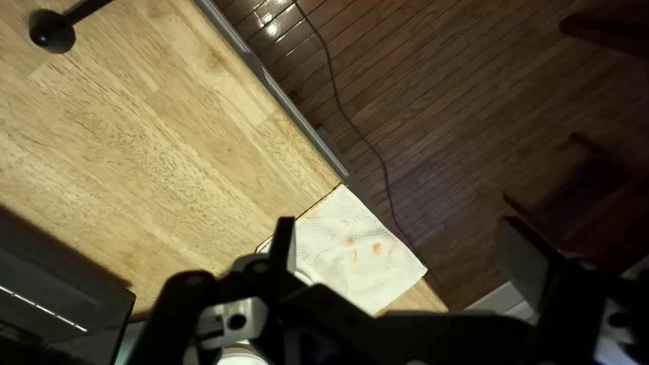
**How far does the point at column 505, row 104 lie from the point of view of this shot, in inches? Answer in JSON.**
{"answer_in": 71}

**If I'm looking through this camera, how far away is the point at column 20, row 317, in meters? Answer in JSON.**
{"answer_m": 0.39}

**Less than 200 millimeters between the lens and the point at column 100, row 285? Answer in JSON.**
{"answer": false}

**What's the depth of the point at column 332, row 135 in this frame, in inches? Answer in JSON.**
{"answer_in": 66}

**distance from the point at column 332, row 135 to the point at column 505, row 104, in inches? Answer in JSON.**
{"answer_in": 34}

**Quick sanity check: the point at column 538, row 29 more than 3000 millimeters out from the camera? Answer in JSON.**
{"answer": false}

